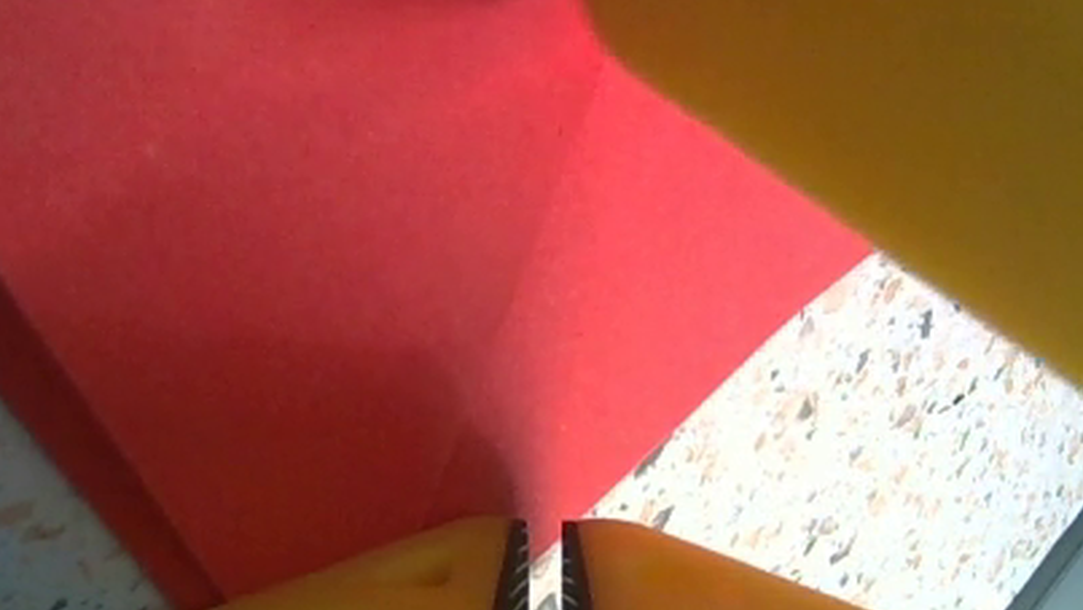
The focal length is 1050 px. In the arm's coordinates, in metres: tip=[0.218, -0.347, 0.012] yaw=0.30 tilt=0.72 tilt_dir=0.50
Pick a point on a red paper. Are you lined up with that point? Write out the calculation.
Red paper: pixel (157, 9)
Spot straight below the gripper: (522, 551)
Error right in the picture ≈ -0.027 m
Error up in the picture ≈ 0.053 m
Picture right, in the arm's axes = (cos(yaw), sin(yaw)) = (cos(0.30), sin(0.30)) = (0.955, 0.296)
Picture up, in the arm's axes = (-sin(yaw), cos(yaw)) = (-0.296, 0.955)
Move = error right · picture right + error up · picture up = -0.027 · (0.955, 0.296) + 0.053 · (-0.296, 0.955) = (-0.041, 0.043) m
New position = tip + move = (0.218, -0.347) + (-0.041, 0.043) = (0.177, -0.304) m
Length of the move = √((-0.041)² + 0.043²) = 0.059 m
Lined up (within 0.02 m)? 0.059 ≥ 0.02, so no
